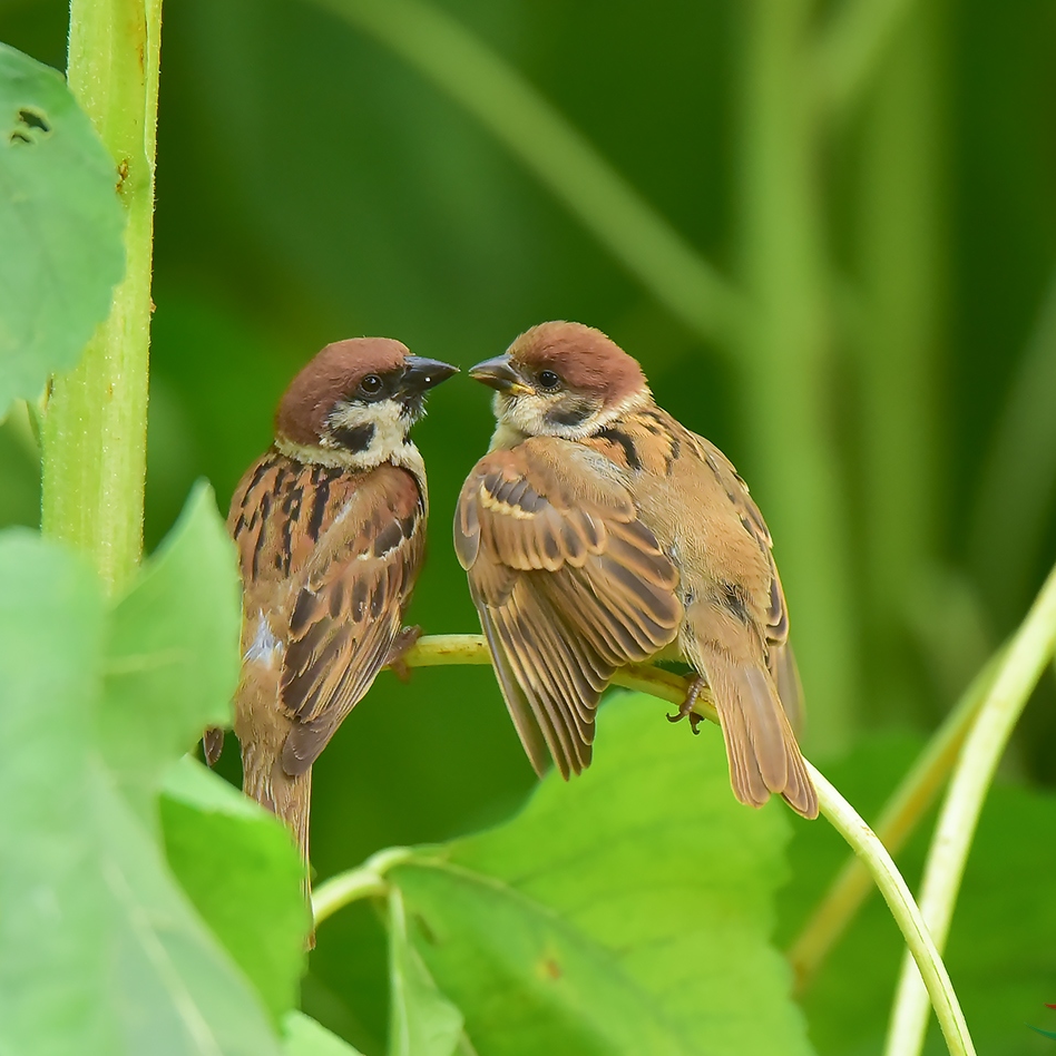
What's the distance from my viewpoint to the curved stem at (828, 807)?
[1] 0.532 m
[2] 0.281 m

[1]

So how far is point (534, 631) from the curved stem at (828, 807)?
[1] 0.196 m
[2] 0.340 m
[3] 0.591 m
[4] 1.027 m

[1]

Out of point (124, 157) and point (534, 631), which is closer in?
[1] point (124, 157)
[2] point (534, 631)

[1]

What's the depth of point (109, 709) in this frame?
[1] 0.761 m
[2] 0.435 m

[2]

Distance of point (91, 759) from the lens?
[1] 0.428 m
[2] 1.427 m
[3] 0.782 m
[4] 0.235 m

[1]

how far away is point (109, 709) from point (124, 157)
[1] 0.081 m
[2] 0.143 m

[2]

